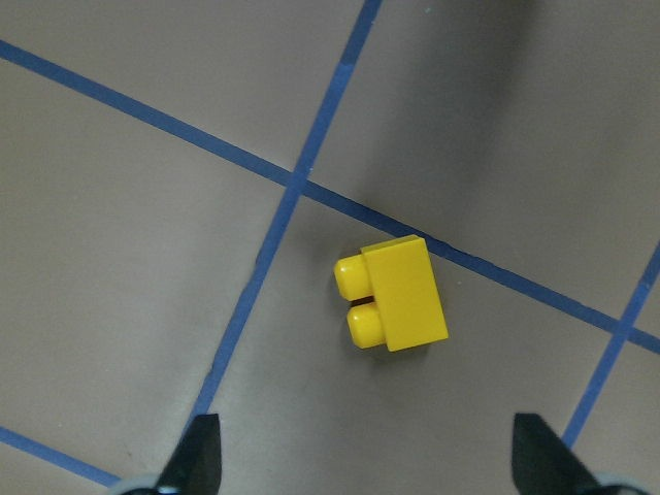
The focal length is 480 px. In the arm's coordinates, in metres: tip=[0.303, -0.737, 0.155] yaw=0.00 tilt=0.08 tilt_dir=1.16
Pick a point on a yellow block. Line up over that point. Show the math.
Yellow block: at (393, 273)
Where the gripper would land: (347, 331)
Offset right in the picture ≈ 0.028 m
Offset up in the picture ≈ 0.038 m
Picture right, in the arm's axes = (cos(yaw), sin(yaw)) = (cos(0.00), sin(0.00)) = (1.000, 0.000)
Picture up, in the arm's axes = (-sin(yaw), cos(yaw)) = (0.000, 1.000)
Move = offset right × picture right + offset up × picture up = 0.028 × (1.000, 0.000) + 0.038 × (0.000, 1.000) = (0.028, 0.038) m
Target = tip + move = (0.303, -0.737) + (0.028, 0.038) = (0.331, -0.699) m
Length of the move = √(0.028² + 0.038²) = 0.047 m
Already lined up (within 0.02 m)? 0.047 ≥ 0.02, so no
